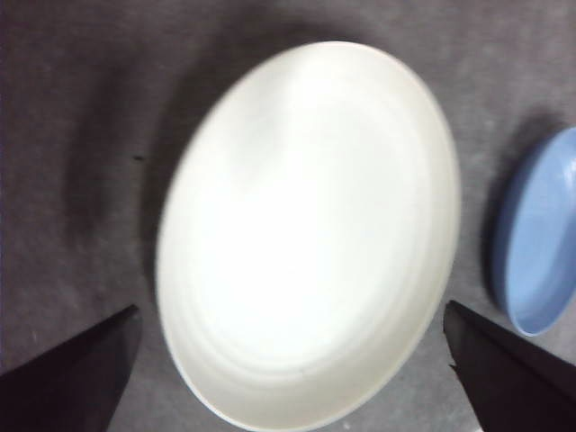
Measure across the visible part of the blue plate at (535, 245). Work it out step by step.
Real size ≈ 17.6 cm
Opposite edges: (534, 152), (534, 335)
Size in the image = 335 - 152 = 183 px
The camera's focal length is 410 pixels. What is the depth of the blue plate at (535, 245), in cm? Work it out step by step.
Depth = focal length × real size / size in the image = 410 × 17.6 / 183 = 39.4 cm
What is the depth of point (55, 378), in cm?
8.4
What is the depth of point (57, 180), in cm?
16.1
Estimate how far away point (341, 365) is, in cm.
26.1
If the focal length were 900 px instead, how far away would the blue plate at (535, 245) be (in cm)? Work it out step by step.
Depth = focal length × real size / size in the image = 900 × 17.6 / 183 = 86.6 cm
